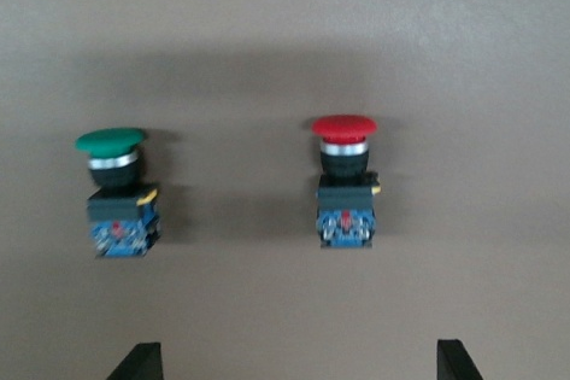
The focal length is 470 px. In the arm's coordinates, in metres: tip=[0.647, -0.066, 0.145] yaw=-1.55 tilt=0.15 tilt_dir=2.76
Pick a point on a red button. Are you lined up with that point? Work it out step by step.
Red button: pixel (345, 183)
Going straight down, the gripper lands at: (322, 224)
Gap right in the image ≈ 0.013 m
Gap up in the image ≈ 0.024 m
Image right, in the arm's axes = (cos(yaw), sin(yaw)) = (cos(-1.55), sin(-1.55)) = (0.021, -1.000)
Image up, in the arm's axes = (-sin(yaw), cos(yaw)) = (1.000, 0.021)
Move = gap right × image right + gap up × image up = 0.013 × (0.021, -1.000) + 0.024 × (1.000, 0.021) = (0.024, -0.012) m
Goal = tip + move = (0.647, -0.066) + (0.024, -0.012) = (0.671, -0.078) m
Distance to move = √(0.024² + (-0.012)²) = 0.027 m
Lined up (within 0.02 m)? 0.027 ≥ 0.02, so no
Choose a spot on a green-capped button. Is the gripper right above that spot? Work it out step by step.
Green-capped button: pixel (115, 191)
Going straight down, the gripper lands at: (322, 224)
Gap right in the image ≈ -0.135 m
Gap up in the image ≈ 0.018 m
Image right, in the arm's axes = (cos(yaw), sin(yaw)) = (cos(-1.55), sin(-1.55)) = (0.021, -1.000)
Image up, in the arm's axes = (-sin(yaw), cos(yaw)) = (1.000, 0.021)
Move = gap right × image right + gap up × image up = -0.135 × (0.021, -1.000) + 0.018 × (1.000, 0.021) = (0.015, 0.135) m
Goal = tip + move = (0.647, -0.066) + (0.015, 0.135) = (0.662, 0.069) m
Distance to move = √(0.015² + 0.135²) = 0.136 m
Lined up (within 0.02 m)? 0.136 ≥ 0.02, so no
